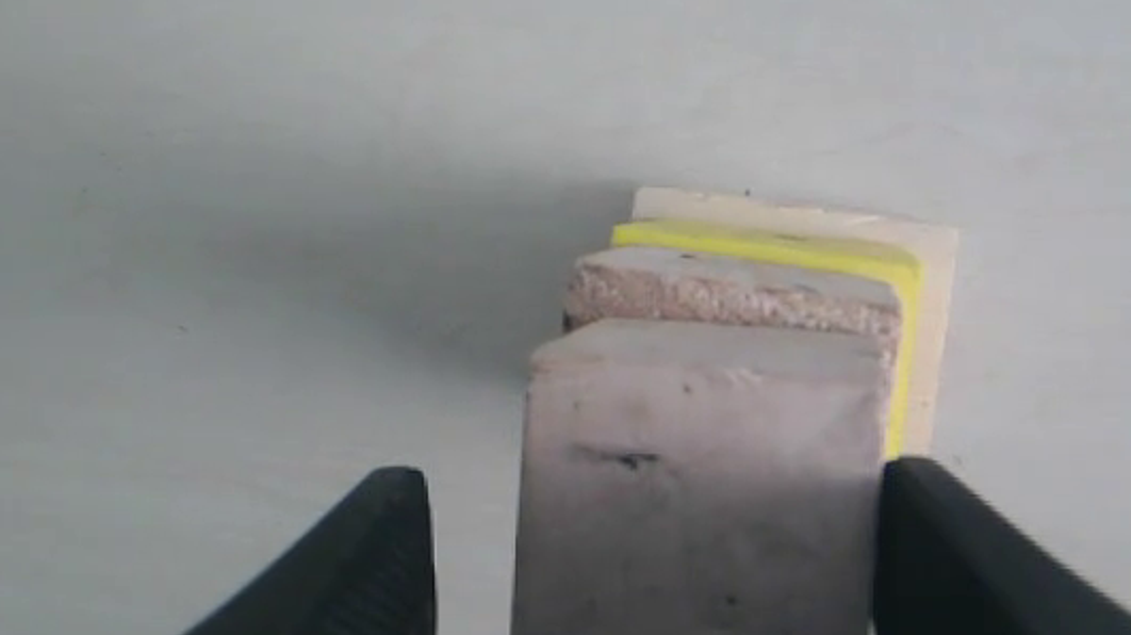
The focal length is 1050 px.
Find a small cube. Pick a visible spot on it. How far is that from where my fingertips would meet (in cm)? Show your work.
Where the fingertips would meet: at (653, 544), depth ≈ 12.0 cm
Small cube: at (701, 461), depth ≈ 11.3 cm
Ahead = object depth - fingertip depth = 11.3 - 12.0 = -0.7 cm
Right of the fingertips ≈ 0.5 cm
Down from the fingertips ≈ -1.1 cm
Distance = sqrt(ahead^2 + right^2 + down^2) = sqrt((-0.7)^2 + 0.5^2 + (-1.1)^2) = 1.4 cm
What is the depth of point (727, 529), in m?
0.112
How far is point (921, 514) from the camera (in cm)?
10.0
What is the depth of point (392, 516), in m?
0.100
